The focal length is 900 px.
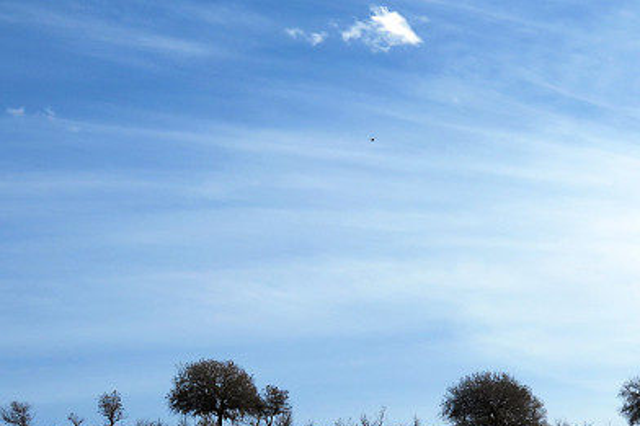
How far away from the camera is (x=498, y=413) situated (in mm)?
68114

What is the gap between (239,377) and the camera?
209 ft

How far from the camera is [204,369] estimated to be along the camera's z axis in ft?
208

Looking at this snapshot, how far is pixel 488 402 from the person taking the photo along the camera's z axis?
6835cm

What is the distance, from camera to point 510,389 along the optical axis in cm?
6856

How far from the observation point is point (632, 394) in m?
66.9

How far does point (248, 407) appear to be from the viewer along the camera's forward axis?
63890 mm
